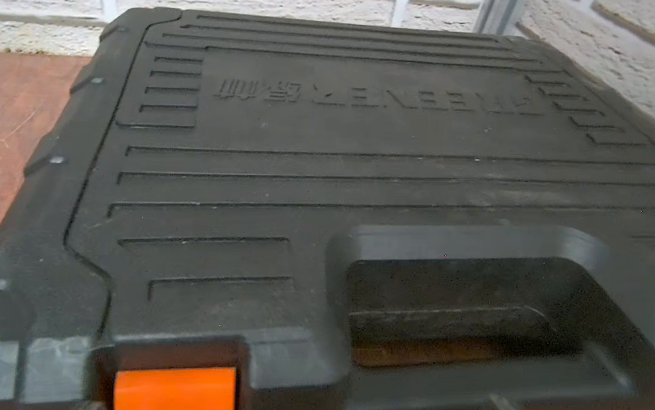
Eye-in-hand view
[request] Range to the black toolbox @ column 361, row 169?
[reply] ~7.3 in
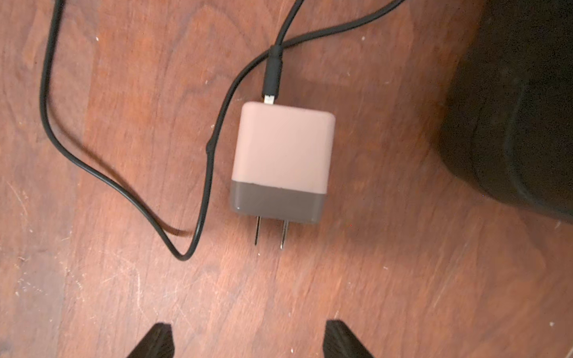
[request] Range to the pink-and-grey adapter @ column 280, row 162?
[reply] ~4.5 in
